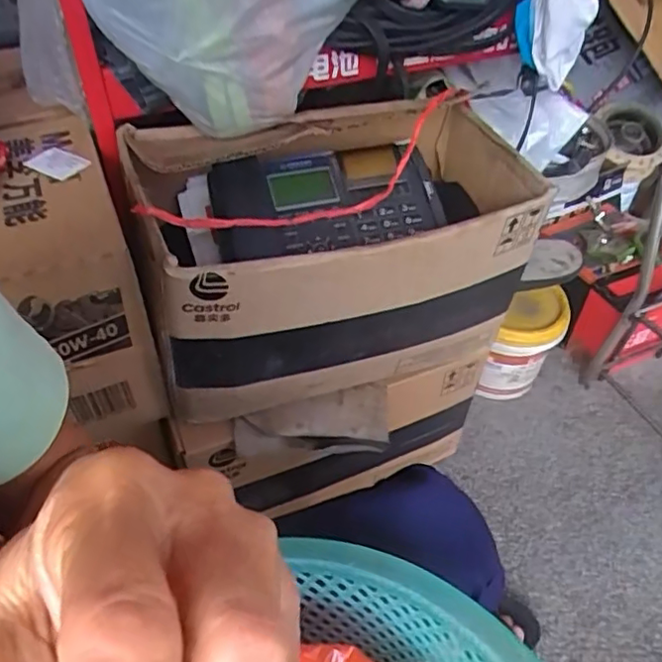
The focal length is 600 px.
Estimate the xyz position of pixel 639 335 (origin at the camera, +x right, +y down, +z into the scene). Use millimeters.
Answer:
(518, 7, 1011)

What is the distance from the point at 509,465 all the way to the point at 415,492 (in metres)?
0.605

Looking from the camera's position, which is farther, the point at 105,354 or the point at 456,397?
the point at 456,397

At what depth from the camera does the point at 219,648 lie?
0.352ft

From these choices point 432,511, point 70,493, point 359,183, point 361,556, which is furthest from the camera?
point 359,183

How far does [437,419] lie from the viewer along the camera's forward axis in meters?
0.814

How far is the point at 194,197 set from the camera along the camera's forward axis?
66.8 centimetres

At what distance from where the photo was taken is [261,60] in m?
0.546

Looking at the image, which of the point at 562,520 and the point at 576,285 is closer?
the point at 562,520

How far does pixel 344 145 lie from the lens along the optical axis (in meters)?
0.643

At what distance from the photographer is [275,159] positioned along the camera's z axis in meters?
0.610

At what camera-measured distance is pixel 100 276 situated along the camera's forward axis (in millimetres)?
511

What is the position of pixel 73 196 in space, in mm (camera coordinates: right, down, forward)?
(-240, -125, 562)

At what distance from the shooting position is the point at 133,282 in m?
0.533

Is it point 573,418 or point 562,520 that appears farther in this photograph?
point 573,418

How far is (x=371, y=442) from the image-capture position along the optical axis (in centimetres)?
68.4

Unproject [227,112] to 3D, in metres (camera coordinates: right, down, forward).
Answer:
(-0.100, -0.212, 0.583)

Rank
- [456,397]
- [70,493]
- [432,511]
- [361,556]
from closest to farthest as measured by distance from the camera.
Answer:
[70,493] < [361,556] < [432,511] < [456,397]

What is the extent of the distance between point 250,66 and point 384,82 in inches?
9.94

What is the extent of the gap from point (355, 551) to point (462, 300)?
1.225 ft

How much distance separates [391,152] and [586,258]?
1.670ft

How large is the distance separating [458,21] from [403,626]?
59.9cm

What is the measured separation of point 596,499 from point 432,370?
1.209 ft
